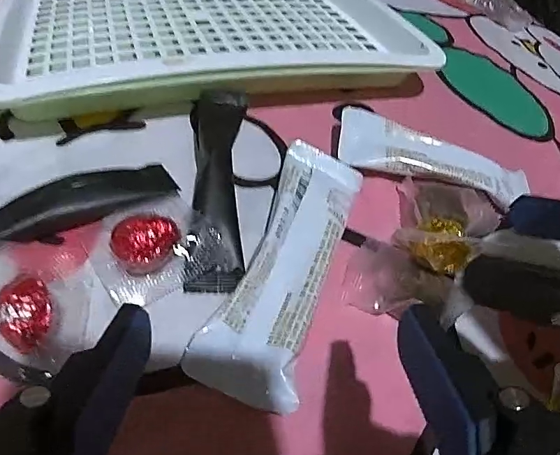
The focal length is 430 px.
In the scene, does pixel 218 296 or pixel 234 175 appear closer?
pixel 218 296

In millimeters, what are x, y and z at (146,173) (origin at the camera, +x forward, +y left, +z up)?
(194, 62, 25)

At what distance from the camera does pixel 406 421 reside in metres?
0.149

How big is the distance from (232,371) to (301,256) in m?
0.059

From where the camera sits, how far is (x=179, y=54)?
260mm

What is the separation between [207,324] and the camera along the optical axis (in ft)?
0.494

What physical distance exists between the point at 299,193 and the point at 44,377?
0.440ft

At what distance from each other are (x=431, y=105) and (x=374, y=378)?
221mm

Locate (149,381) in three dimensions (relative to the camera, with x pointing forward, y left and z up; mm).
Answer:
(141, 46, -55)

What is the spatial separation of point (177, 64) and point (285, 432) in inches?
6.96

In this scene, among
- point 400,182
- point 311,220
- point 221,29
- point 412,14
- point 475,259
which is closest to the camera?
point 475,259

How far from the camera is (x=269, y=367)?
14.5 centimetres

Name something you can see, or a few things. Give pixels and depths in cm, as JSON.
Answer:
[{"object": "white snack bar", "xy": [279, 275], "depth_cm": 17.1}, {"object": "black sachet", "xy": [216, 192], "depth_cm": 18.9}, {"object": "white perforated tray", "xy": [14, 52], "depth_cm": 22.9}]

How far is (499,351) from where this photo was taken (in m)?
0.174

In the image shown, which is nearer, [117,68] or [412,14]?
[117,68]

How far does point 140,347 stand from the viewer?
0.353 feet

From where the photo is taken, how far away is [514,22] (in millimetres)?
494

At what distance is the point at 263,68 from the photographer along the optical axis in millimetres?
221
